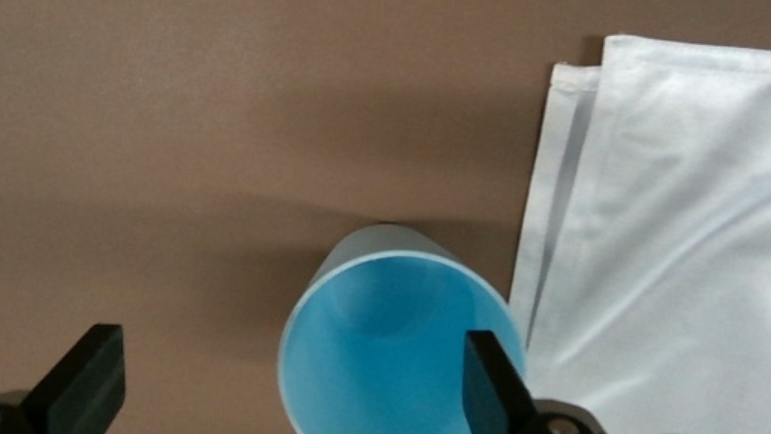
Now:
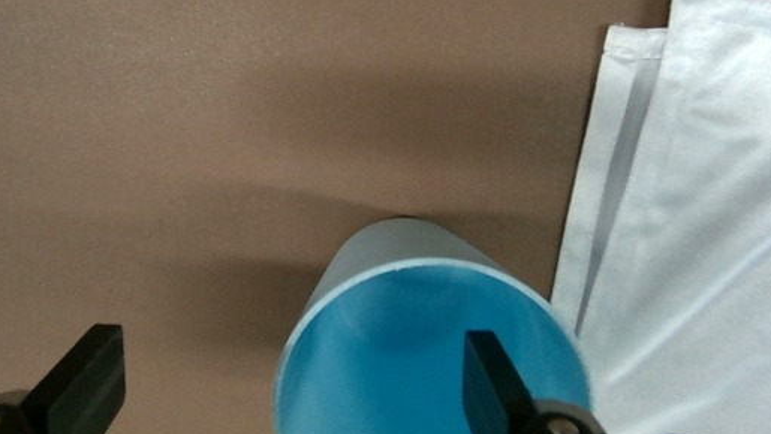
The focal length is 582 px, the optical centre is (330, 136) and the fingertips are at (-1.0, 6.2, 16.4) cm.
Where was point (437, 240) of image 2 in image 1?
[415, 241]
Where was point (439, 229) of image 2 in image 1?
[417, 234]
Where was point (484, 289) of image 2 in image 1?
[455, 280]
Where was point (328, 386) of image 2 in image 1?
[323, 363]
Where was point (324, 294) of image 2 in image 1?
[316, 281]
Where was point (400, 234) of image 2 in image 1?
[383, 236]
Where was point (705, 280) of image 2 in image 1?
[637, 275]
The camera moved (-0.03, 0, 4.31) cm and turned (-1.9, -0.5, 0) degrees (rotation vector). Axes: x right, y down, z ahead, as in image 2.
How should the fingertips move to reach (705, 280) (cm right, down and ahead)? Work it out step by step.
In image 1: (637, 275)
Lens distortion: small
Corrected for the turn = (637, 275) rotated by (1.9, 0.5, 0) degrees = (641, 255)
Disparity in x = 641 - 705 = -64 px
Pixels from centre = 641 - 330 = 311 px
Depth = (focal length * move right - pixels from centre * move ahead) / disparity = (582 * (-0.03) - 311 * 4.31) / (-64) = (-17.46 - 1340.41) / (-64) = -1357.87 / (-64) = 21.2 cm
Right of the camera ≈ 13.8 cm
Down from the camera ≈ 5.3 cm
Offset = (right, down, depth) - fingertips = (13.8, 5.3, 21.2) - (-1.0, 6.2, 16.4) = (14.8, -0.9, 4.8) cm
Between the fingers? no
